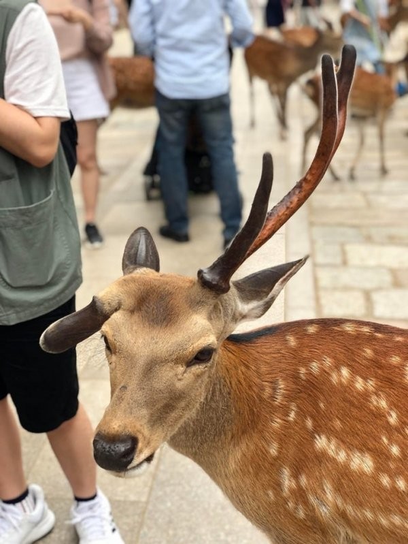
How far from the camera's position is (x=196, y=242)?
5066 millimetres

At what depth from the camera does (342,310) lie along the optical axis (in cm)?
395

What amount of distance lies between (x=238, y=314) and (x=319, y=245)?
336cm

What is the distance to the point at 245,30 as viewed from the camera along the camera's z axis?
461 cm

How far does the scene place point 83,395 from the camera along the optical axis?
3.26 m

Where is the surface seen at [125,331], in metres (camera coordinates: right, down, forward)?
(-0.19, 0.14, 1.52)

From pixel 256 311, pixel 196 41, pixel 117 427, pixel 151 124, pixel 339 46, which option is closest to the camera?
pixel 117 427

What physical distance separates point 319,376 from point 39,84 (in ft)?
3.75

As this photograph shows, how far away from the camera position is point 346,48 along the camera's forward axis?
162cm

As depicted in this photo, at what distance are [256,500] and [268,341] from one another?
1.55ft

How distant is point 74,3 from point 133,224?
73.8 inches

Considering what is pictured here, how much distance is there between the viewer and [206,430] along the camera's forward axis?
1836 millimetres

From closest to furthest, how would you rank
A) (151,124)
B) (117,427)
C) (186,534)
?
(117,427), (186,534), (151,124)

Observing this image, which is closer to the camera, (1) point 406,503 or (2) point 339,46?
(1) point 406,503

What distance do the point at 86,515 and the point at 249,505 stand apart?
80 cm

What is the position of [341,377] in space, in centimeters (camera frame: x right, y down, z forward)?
(39, 30, 177)

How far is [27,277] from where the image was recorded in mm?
1819

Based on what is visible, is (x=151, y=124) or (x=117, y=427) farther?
(x=151, y=124)

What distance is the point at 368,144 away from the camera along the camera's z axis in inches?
300

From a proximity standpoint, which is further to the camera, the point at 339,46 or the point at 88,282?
the point at 339,46

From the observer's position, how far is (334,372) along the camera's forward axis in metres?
1.79

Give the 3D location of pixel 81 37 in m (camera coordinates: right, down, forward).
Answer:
(-0.83, -1.58, 4.19)

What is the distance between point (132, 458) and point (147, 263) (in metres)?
0.61
